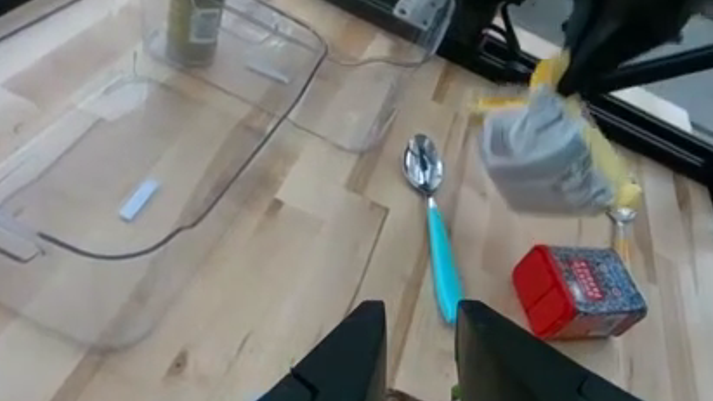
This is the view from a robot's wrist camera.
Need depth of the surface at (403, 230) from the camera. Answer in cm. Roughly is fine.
46 cm
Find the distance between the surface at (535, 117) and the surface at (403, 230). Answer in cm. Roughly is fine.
14 cm
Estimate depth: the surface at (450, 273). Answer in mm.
429 mm
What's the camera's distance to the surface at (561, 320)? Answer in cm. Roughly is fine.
41 cm
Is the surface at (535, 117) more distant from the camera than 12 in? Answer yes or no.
yes
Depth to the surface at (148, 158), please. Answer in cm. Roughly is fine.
43 cm
